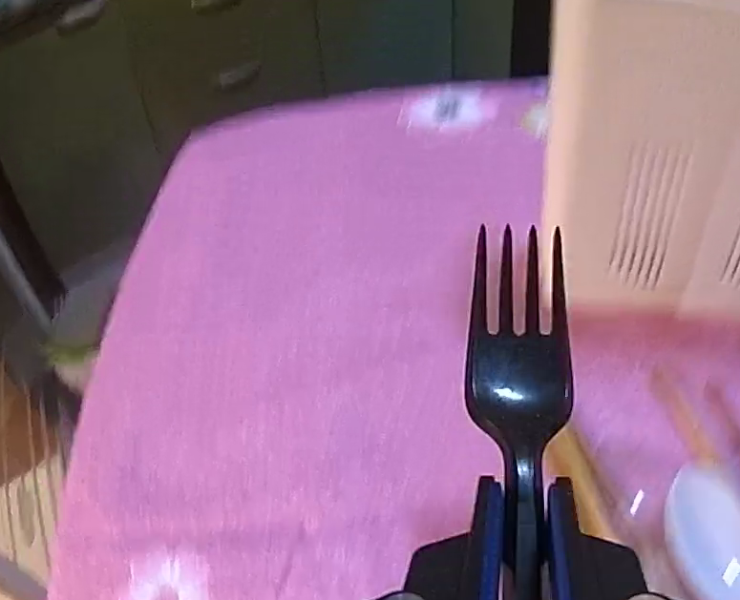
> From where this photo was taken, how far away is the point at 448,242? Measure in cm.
It's 31.1 cm away.
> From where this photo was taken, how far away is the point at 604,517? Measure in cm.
It's 18.7 cm away.
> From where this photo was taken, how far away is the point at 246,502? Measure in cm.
It's 21.7 cm away.
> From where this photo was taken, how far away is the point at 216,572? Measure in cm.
It's 19.7 cm away.
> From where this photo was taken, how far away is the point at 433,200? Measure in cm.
It's 34.1 cm away.
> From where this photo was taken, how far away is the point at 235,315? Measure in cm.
It's 29.4 cm away.
